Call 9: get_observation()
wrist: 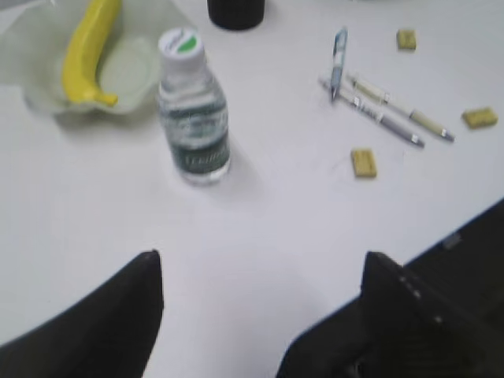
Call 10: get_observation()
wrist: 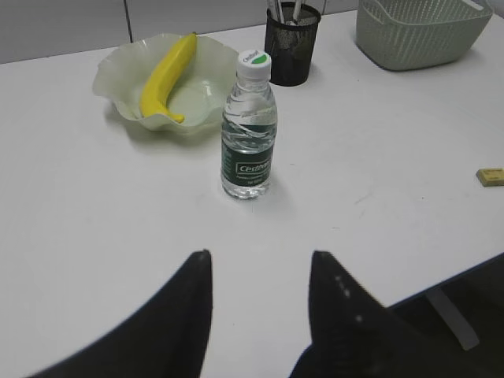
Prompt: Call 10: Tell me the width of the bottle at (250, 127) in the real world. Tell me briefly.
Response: Somewhere near 55 mm.

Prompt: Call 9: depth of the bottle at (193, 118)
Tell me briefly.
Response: Approximately 304 mm.

